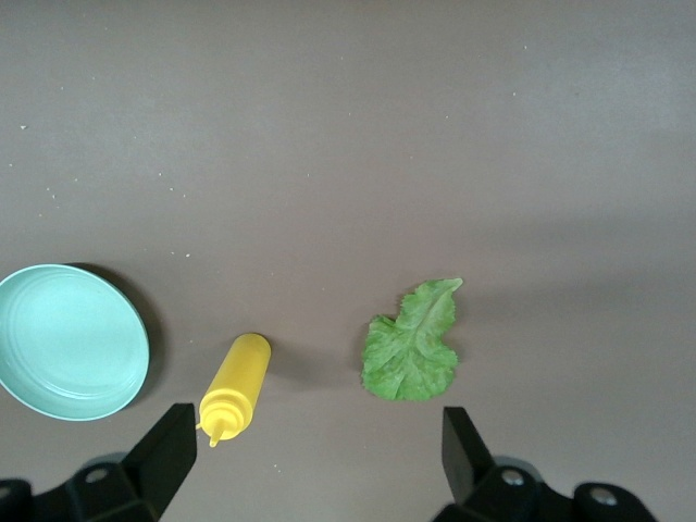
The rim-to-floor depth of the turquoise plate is 0.7 in.
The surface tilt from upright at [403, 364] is 81°.
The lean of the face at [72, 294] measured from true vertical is 87°.
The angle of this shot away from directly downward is 13°.
